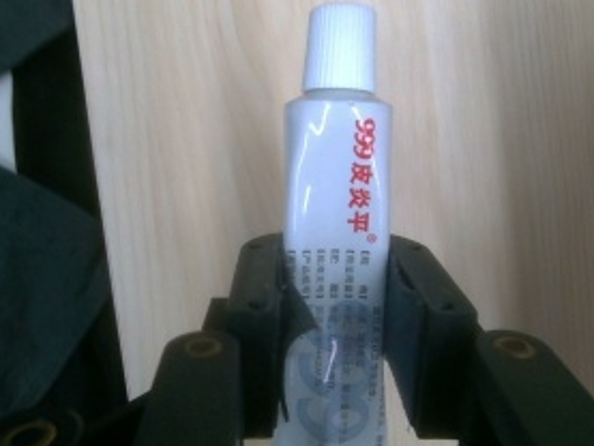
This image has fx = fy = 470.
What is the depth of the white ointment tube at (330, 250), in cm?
9.4
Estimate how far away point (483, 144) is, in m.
0.152
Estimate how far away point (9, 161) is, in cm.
22.0
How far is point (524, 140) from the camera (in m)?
0.152
